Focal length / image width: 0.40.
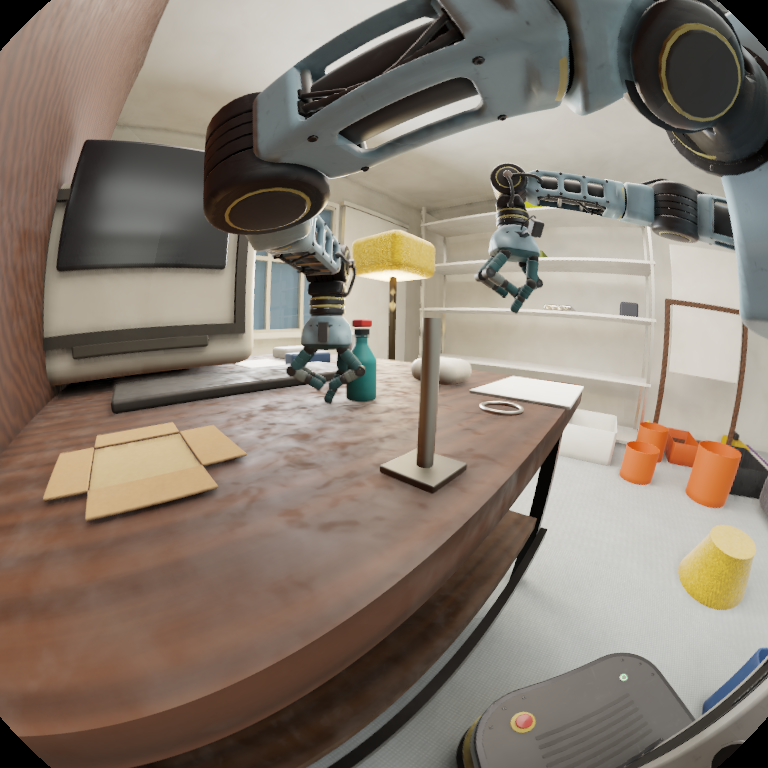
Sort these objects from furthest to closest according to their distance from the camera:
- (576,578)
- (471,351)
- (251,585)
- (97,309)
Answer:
1. (471,351)
2. (576,578)
3. (97,309)
4. (251,585)

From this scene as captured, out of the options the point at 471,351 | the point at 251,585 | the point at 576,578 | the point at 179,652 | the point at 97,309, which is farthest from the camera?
the point at 471,351

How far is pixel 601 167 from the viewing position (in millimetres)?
1916

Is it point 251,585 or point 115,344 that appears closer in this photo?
point 251,585

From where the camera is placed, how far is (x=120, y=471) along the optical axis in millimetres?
211

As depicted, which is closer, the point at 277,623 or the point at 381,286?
the point at 277,623

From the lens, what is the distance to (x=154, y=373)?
83.3cm

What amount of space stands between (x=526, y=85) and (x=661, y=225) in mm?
429

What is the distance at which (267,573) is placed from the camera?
0.457 feet

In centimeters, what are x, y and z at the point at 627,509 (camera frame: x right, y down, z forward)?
(134.3, 69.2, 121.4)

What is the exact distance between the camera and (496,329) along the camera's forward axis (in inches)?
140.26

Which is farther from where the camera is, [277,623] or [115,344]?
[115,344]

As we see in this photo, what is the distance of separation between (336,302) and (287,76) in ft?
1.191

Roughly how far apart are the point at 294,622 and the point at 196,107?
111.99 inches

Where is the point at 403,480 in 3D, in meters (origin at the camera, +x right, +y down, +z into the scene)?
(0.017, 0.083, 0.255)

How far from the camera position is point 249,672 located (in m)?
0.076

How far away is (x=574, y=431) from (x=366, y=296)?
2.529 m

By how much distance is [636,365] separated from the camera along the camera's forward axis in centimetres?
246.6

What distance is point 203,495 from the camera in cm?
20.9

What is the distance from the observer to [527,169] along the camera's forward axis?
2371mm

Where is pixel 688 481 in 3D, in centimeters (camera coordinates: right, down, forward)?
(198.2, 63.5, 121.3)

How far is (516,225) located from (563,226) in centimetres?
314.4

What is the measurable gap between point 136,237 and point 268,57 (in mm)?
1726
